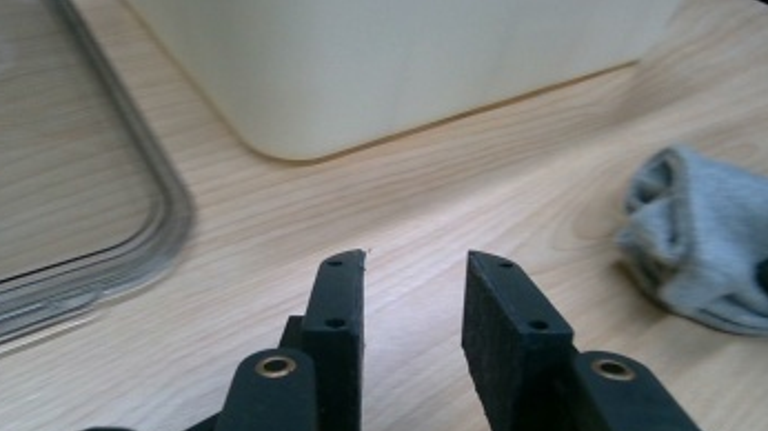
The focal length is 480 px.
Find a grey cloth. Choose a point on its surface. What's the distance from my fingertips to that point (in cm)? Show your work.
Where the fingertips would meet: pixel (409, 296), depth ≈ 11.4 cm
Grey cloth: pixel (720, 216), depth ≈ 15.2 cm
Forward = object depth - fingertip depth = 15.2 - 11.4 = 3.8 cm
Right of the fingertips ≈ 10.2 cm
Down from the fingertips ≈ -2.3 cm
Distance = sqrt(forward^2 + right^2 + down^2) = sqrt(3.8^2 + 10.2^2 + (-2.3)^2) = 11.1 cm
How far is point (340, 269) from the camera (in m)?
0.10
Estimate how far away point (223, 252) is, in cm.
15.7
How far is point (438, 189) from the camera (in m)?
0.20
